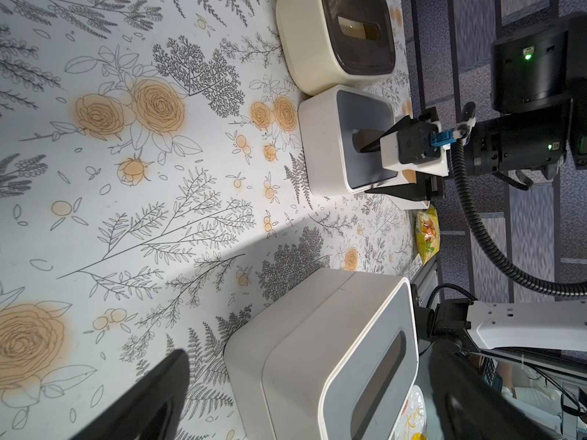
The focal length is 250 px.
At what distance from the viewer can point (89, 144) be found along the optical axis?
0.177 m

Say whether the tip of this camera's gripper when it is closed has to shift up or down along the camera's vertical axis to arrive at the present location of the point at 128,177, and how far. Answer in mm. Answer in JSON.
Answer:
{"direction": "up", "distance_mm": 80}

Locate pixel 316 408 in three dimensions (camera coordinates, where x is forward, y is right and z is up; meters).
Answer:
(0.161, 0.015, -0.115)

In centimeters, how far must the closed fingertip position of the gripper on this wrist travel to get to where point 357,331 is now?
12.4

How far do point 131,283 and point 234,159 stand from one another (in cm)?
13.6

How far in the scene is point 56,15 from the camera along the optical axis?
166 mm

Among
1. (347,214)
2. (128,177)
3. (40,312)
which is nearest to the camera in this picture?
(40,312)

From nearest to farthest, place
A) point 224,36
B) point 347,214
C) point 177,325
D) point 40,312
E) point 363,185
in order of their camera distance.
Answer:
point 40,312, point 177,325, point 224,36, point 363,185, point 347,214

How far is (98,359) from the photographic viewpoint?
7.01 inches

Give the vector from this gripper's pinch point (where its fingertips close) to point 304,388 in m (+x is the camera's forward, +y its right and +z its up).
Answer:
(0.076, 0.003, -0.059)

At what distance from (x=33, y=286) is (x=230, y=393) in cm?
18.0

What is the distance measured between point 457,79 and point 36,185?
0.809 meters

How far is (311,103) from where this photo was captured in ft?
1.010

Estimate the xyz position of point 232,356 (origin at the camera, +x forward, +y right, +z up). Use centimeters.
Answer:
(23.3, -5.5, -11.8)

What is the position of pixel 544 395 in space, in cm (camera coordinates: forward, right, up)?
(106.1, 113.6, -74.2)

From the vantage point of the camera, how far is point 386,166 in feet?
0.805

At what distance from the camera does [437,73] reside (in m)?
0.646

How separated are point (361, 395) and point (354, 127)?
0.898 feet

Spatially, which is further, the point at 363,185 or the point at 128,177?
the point at 363,185

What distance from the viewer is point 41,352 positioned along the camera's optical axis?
0.159 metres

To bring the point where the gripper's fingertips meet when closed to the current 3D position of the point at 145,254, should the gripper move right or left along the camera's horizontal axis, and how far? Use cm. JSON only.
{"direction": "left", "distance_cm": 12.0}

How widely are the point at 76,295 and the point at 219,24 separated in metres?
0.251

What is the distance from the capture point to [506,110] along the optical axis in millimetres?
235

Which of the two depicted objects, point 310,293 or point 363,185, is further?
point 363,185

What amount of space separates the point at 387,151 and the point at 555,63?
150mm

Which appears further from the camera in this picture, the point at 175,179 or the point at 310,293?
the point at 310,293

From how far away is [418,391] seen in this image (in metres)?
0.356
